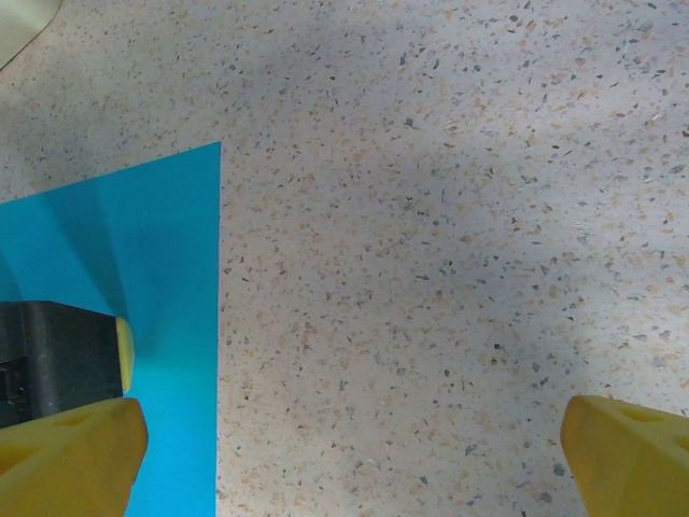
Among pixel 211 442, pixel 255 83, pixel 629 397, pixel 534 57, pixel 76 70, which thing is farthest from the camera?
pixel 76 70

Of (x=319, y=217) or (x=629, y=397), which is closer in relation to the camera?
(x=629, y=397)

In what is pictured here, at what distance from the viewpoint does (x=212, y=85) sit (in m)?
0.235

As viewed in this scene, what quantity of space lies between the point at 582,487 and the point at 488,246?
3.62 inches

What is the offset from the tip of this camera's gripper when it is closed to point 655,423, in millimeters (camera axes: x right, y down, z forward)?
(54, -6, -18)

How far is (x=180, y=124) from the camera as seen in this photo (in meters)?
0.240

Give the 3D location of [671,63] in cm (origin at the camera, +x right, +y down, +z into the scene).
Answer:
(11.6, -7.1, 14.9)

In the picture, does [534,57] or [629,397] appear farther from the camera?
[534,57]

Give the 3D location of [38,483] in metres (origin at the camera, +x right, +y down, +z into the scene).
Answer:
(-0.048, 0.034, 0.065)

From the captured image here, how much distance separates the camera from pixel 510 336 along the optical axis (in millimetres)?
154

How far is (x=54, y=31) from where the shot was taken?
0.309m

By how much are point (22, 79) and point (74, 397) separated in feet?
0.919

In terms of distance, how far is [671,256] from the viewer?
0.455ft

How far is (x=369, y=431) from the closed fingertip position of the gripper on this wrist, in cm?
8.2

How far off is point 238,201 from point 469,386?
139 millimetres

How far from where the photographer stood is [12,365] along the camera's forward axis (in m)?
0.149

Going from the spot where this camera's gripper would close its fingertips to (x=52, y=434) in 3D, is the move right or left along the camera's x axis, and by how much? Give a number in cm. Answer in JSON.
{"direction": "left", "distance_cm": 5.4}

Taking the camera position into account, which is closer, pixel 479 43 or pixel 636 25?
pixel 636 25

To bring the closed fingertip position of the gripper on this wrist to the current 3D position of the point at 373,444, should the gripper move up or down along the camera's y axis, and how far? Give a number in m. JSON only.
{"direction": "down", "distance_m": 0.037}

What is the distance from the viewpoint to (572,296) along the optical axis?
148mm

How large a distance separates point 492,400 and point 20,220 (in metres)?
0.315

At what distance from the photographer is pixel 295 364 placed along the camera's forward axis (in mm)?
185

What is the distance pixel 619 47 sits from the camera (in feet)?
0.512

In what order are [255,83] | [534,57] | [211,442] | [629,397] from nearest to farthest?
[629,397] → [534,57] → [211,442] → [255,83]

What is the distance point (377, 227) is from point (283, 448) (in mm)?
103

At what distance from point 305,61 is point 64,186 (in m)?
0.181

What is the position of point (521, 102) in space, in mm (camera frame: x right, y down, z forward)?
(70, -64, 167)
